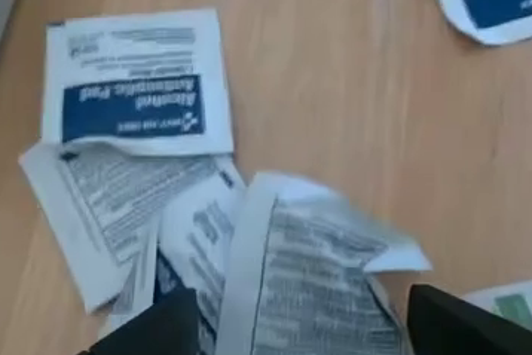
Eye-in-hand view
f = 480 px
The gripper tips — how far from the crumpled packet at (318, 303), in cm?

0.6 centimetres

